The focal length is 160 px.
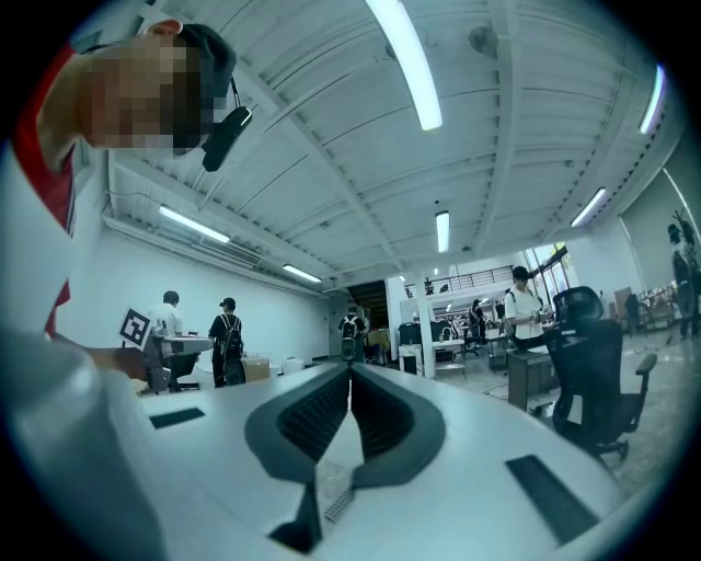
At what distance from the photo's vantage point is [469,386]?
2.362 metres

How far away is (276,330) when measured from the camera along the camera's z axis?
430.3 cm

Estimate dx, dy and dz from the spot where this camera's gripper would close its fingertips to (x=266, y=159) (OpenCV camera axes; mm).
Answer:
(-958, -1430, 1373)

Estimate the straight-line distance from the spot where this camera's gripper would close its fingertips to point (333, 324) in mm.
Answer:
5984

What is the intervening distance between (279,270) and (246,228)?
1.990 metres

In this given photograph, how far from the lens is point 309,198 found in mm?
2130

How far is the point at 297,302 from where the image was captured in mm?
5164

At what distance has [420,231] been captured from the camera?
2.975m

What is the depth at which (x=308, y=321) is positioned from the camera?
17.742 ft

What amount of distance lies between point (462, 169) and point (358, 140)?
133.8 centimetres

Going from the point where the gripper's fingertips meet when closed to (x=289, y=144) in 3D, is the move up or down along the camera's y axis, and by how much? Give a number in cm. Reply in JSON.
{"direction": "up", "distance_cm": 148.0}

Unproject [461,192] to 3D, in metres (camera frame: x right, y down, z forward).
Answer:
(1.581, -1.306, 1.974)

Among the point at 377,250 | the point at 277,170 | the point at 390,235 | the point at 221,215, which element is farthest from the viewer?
the point at 377,250

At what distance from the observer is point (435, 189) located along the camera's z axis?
1.973m

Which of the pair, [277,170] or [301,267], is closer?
[277,170]

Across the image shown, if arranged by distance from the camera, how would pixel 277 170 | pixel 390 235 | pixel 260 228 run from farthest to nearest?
pixel 390 235 → pixel 260 228 → pixel 277 170

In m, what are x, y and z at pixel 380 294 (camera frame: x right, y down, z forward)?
(0.871, 0.380, 5.113)

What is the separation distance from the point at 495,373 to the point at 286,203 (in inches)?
201.52

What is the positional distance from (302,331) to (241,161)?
15.618ft

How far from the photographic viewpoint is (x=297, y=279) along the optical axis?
4.841 metres

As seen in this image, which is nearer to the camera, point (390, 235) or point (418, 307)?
point (390, 235)

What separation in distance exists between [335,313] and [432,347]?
11.291 feet

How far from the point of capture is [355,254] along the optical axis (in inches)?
149.32

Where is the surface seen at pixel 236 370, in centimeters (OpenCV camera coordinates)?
(-172.1, 131.1, 196.8)

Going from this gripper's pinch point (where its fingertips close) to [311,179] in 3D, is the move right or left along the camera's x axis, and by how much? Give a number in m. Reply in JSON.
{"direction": "left", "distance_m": 0.502}

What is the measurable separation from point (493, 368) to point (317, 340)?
5.240m
